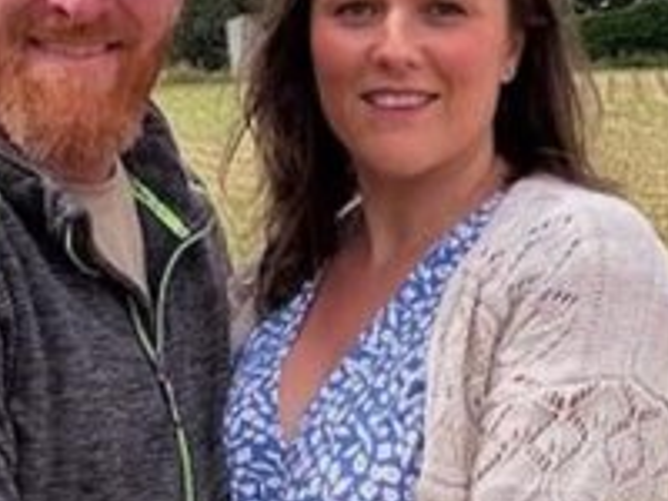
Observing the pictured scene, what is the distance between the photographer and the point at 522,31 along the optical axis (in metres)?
1.91

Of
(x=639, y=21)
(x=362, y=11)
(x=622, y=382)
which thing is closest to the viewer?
(x=622, y=382)

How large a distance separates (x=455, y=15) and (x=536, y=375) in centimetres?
41

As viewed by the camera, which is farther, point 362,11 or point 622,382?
point 362,11

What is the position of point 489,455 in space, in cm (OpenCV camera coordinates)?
(13, 18, 158)

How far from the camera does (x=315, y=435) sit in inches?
69.5

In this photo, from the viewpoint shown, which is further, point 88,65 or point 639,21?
point 639,21

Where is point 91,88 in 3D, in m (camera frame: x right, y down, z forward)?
(-0.22, -0.15, 1.65)

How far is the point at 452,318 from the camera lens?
168 cm

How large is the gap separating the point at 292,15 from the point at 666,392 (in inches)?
24.2

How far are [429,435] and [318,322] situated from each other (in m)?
0.34

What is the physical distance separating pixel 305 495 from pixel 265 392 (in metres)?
0.15

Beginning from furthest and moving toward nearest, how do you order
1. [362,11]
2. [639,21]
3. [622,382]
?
1. [639,21]
2. [362,11]
3. [622,382]

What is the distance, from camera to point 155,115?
188 cm

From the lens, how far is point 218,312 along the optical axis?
6.26 ft

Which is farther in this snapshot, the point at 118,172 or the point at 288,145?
the point at 288,145

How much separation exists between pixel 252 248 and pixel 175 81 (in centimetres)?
3361

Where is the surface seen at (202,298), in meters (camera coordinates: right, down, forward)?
(-0.13, 0.05, 1.85)

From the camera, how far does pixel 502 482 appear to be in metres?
1.56

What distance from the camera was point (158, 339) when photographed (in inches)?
66.8

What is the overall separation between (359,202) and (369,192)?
4.5 inches

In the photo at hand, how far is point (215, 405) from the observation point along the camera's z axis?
72.7 inches

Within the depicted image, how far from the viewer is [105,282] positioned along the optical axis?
1612 mm
